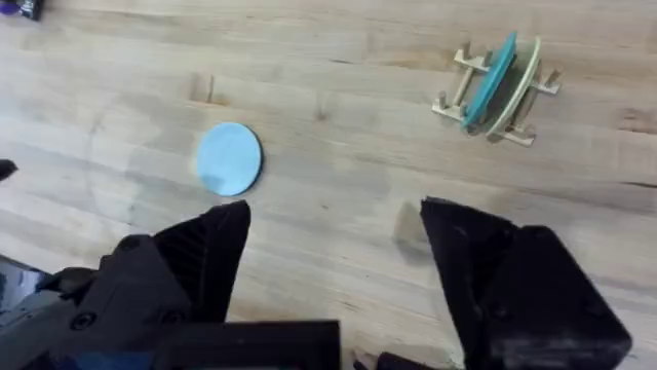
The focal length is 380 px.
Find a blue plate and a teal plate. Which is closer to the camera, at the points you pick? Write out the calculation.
Blue plate: at (229, 158), depth ~ 58.6 cm
Teal plate: at (491, 72), depth ~ 37.3 cm
Comparison: 37.3 < 58.6
Closer: teal plate
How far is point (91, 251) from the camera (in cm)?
66.9
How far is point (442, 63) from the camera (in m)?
0.50
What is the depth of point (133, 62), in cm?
66.4
